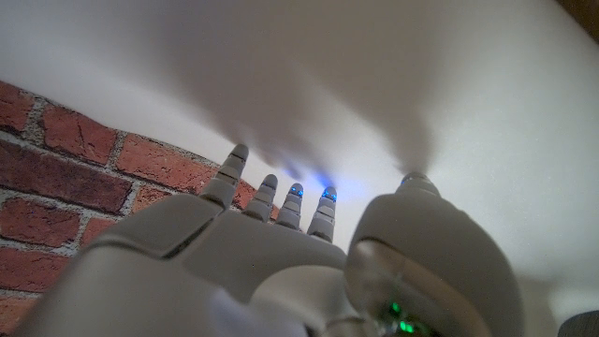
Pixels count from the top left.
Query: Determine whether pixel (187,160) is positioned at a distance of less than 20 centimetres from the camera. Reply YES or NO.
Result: NO
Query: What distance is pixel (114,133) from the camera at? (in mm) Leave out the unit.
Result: 332
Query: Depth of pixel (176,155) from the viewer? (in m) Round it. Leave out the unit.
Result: 0.37
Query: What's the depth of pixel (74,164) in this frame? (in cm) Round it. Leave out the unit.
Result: 32
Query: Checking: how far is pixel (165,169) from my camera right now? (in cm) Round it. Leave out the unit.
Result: 37
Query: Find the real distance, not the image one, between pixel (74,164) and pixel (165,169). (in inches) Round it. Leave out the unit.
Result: 5
